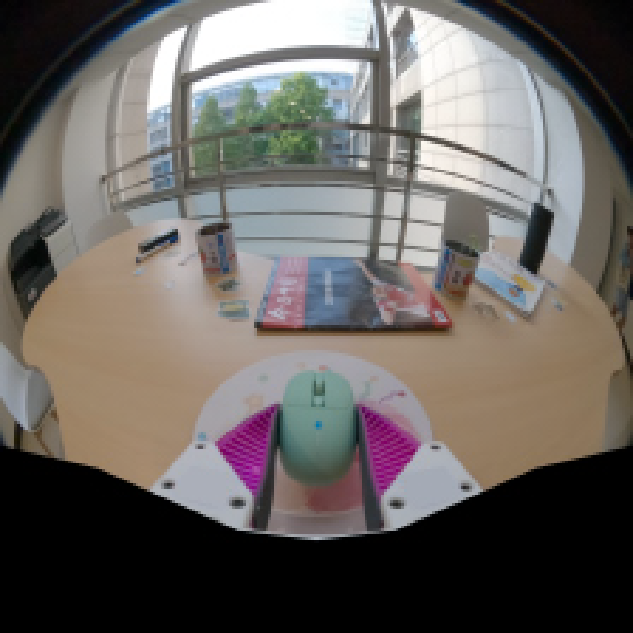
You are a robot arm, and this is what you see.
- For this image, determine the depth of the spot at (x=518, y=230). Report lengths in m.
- Approx. 1.555 m
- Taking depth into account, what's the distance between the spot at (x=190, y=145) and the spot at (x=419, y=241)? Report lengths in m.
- Approx. 1.919 m
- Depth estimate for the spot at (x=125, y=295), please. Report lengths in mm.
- Approx. 397 mm
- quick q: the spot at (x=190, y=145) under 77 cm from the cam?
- Nope
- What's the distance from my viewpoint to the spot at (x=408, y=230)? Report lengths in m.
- Approx. 1.667 m
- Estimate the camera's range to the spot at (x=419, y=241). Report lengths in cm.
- Approx. 171.1 cm
